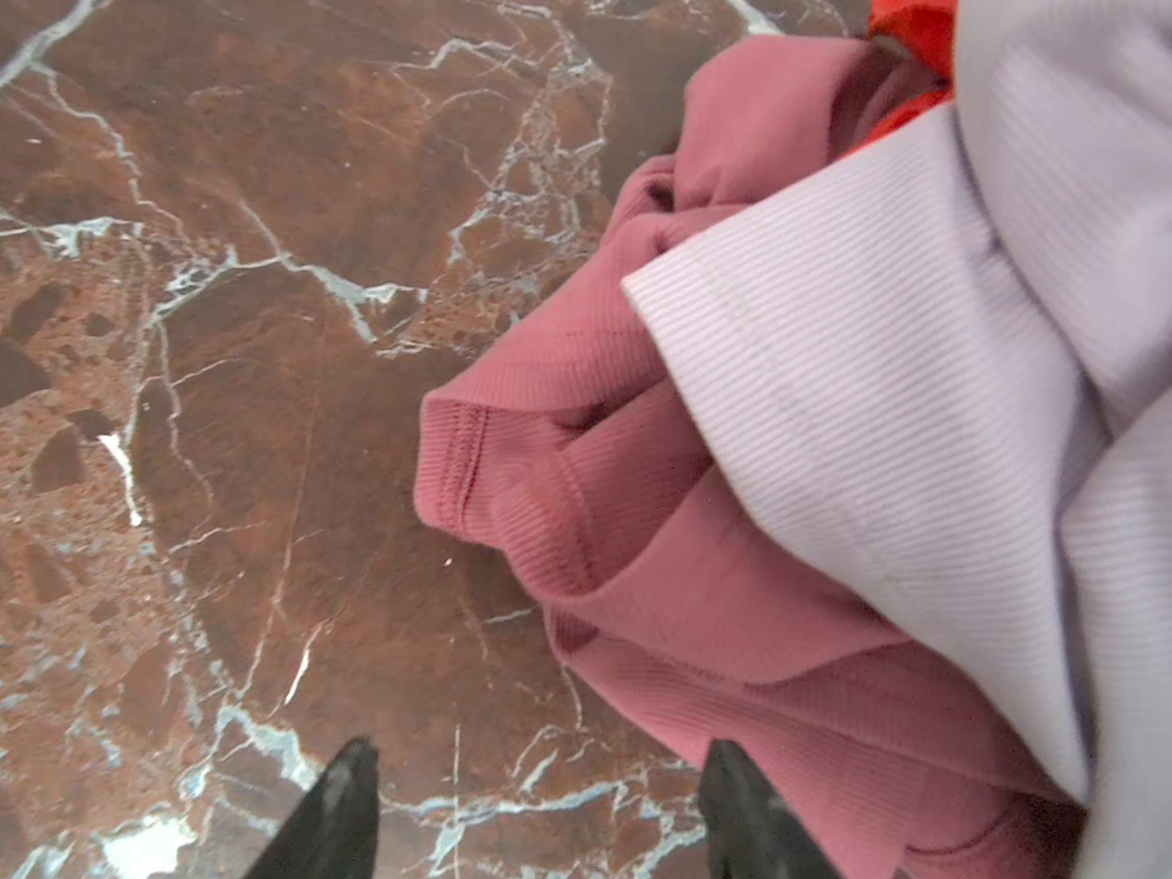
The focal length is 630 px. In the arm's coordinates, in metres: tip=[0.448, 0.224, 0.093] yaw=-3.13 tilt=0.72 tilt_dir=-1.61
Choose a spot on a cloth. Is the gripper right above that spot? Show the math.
Cloth: at (1058, 374)
Spot straight below the gripper: (514, 686)
Error right in the image ≈ 0.089 m
Error up in the image ≈ 0.056 m
Image right, in the arm's axes = (cos(yaw), sin(yaw)) = (cos(-3.13), sin(-3.13)) = (-1.000, -0.012)
Image up, in the arm's axes = (-sin(yaw), cos(yaw)) = (0.012, -1.000)
Move = error right × image right + error up × image up = 0.089 × (-1.000, -0.012) + 0.056 × (0.012, -1.000) = (-0.088, -0.057) m
New position = tip + move = (0.448, 0.224) + (-0.088, -0.057) = (0.360, 0.167) m
Distance to move = √((-0.088)² + (-0.057)²) = 0.105 m
Lined up (within 0.02 m)? 0.105 ≥ 0.02, so no
